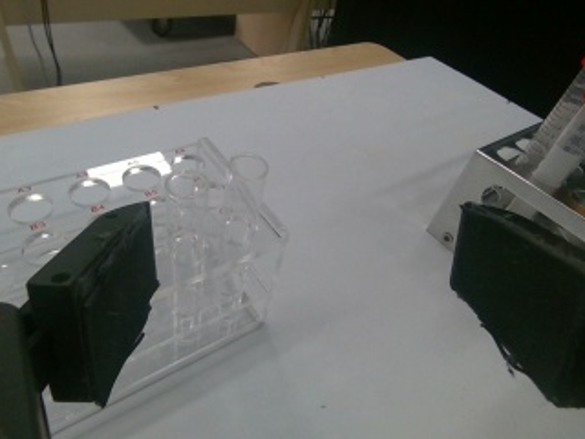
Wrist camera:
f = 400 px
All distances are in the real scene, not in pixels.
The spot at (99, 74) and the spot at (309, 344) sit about 1.876 metres from each other.
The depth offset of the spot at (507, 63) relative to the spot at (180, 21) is -1.319 metres.
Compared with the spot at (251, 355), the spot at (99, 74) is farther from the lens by 1.506 metres.
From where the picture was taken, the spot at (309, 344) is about 0.217 metres away.
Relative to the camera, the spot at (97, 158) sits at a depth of 0.291 metres.
